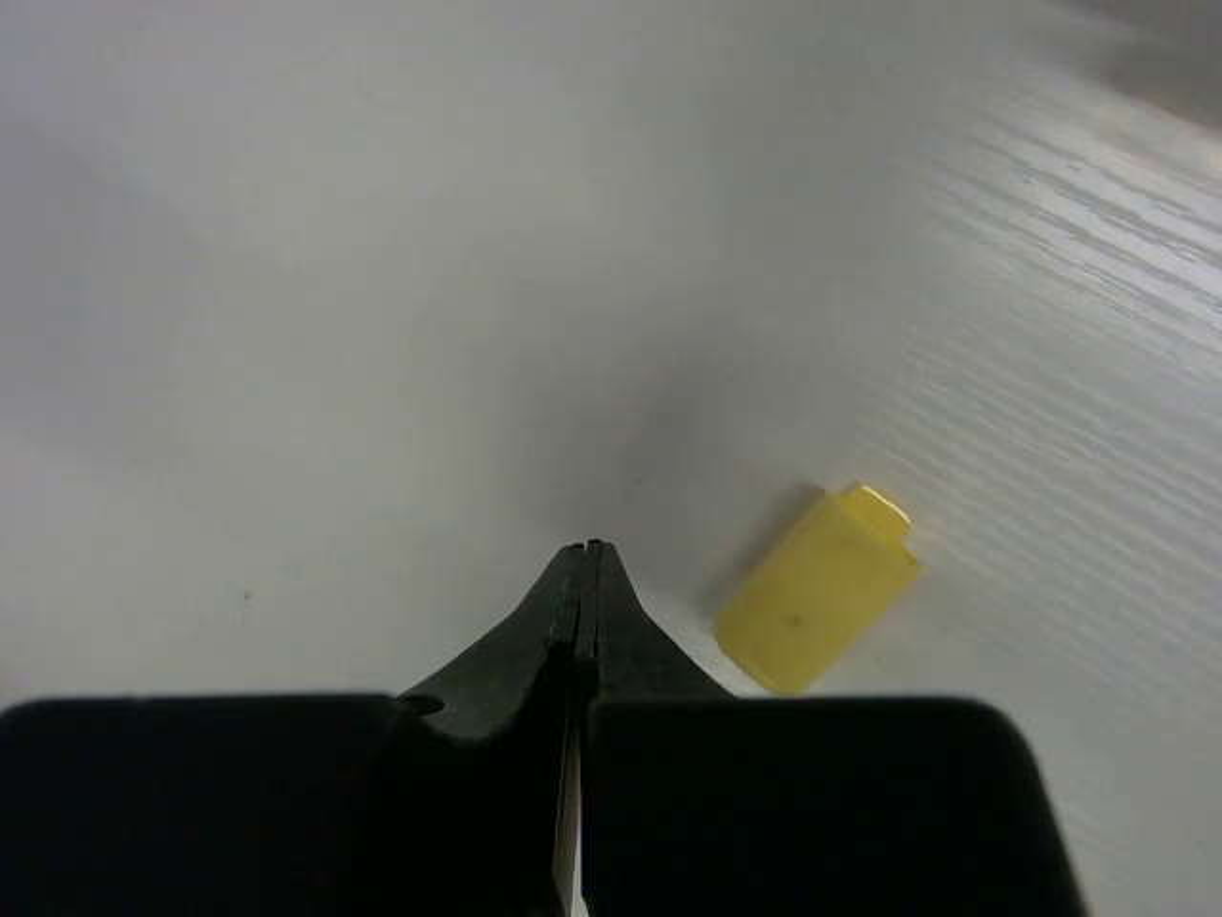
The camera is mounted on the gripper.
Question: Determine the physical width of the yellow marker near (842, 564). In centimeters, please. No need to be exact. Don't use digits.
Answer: Two centimetres.

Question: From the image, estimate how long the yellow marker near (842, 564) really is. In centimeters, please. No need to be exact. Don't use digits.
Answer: Five centimetres.

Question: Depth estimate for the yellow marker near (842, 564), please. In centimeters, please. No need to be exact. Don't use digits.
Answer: Fourteen centimetres.

